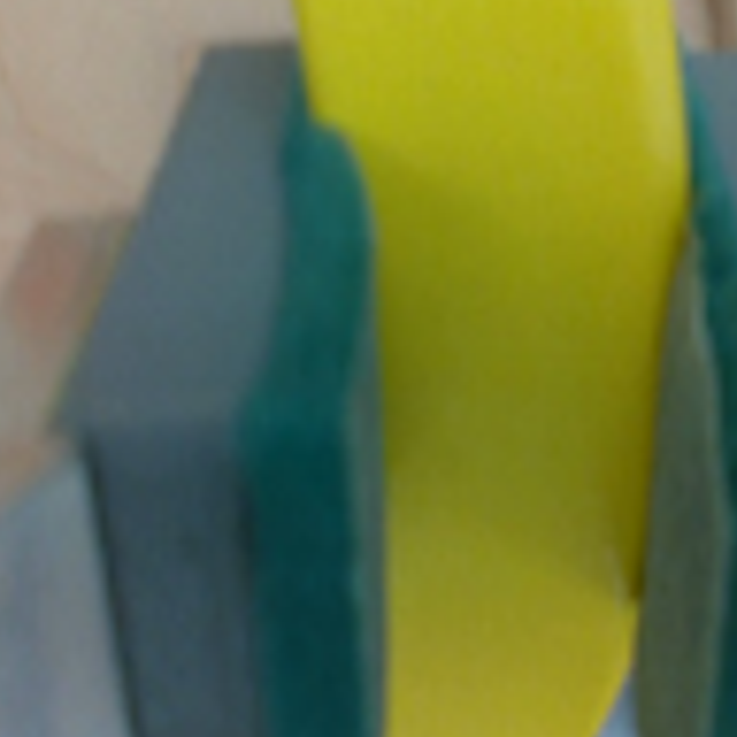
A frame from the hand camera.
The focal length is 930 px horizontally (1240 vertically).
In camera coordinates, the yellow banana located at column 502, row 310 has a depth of 6.9cm.
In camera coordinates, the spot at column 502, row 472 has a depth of 7.3cm.
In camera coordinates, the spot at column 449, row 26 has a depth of 6.4cm.
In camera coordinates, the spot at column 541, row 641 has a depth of 7.8cm.
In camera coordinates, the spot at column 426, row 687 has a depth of 8.0cm.
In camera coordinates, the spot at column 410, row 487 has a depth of 7.4cm.
